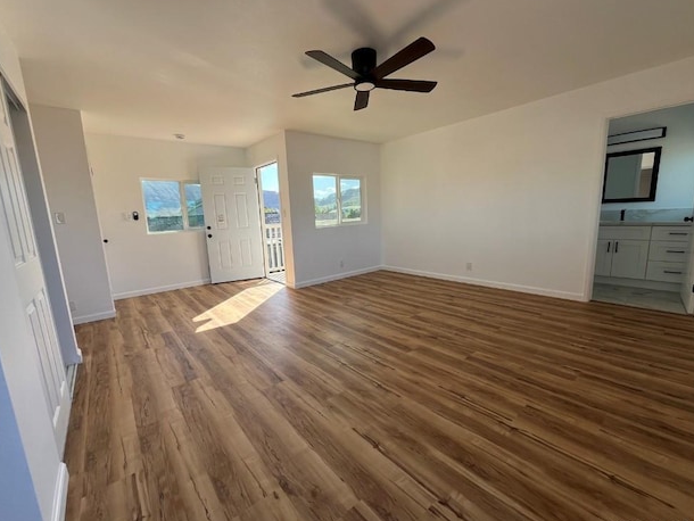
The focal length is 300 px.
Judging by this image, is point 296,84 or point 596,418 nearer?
point 596,418

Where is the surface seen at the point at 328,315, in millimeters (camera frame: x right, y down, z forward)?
(-228, 664, 3607)

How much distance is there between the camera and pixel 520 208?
13.6 ft

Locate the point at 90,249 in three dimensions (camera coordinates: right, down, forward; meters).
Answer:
(-3.03, -0.13, 3.50)

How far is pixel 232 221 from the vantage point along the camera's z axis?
5.42m

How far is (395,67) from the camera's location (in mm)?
2194

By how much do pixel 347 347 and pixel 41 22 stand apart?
3.14m

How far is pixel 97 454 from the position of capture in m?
1.58

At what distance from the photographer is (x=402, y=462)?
58.2 inches

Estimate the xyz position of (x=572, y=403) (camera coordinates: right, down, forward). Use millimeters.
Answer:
(1396, 884, 1877)

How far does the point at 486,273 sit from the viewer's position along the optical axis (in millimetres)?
4626

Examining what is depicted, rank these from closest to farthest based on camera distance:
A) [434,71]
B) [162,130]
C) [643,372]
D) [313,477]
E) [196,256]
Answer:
[313,477] → [643,372] → [434,71] → [162,130] → [196,256]

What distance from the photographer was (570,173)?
12.0 feet

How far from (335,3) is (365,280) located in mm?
3991

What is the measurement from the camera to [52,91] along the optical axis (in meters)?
2.83

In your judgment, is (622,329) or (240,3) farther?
(622,329)

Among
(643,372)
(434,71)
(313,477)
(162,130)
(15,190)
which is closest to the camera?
(313,477)

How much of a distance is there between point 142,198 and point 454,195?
194 inches

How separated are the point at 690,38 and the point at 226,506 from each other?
448 cm

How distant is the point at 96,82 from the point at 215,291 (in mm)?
3043

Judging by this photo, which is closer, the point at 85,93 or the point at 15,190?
the point at 15,190

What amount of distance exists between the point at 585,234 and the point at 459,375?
2725 mm

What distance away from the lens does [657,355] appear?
2412 millimetres
